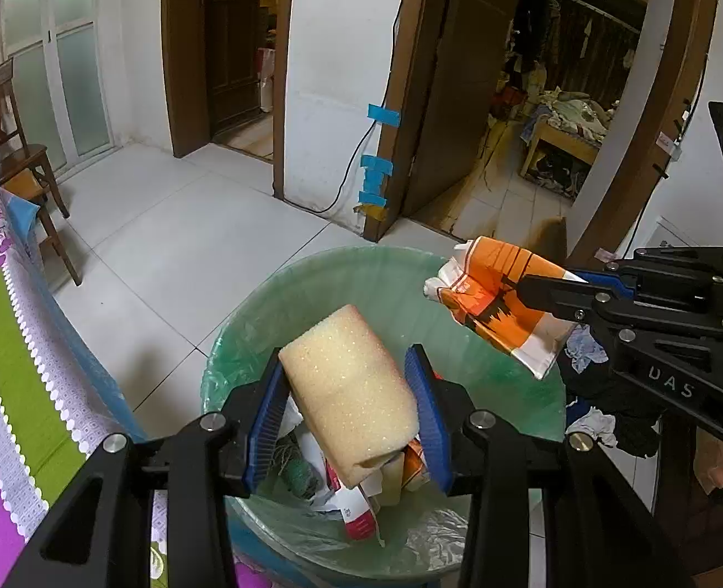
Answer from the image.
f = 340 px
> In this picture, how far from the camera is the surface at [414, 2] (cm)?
Approx. 72.5 cm.
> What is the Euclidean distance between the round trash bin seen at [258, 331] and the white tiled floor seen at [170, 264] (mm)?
Approx. 1139 mm.
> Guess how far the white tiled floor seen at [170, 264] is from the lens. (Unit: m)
Approx. 1.160 m.
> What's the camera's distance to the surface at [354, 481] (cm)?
Approx. 9.2 cm.
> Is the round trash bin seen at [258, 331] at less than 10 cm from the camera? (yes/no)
No.
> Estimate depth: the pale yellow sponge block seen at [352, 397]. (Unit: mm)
Approx. 102 mm.
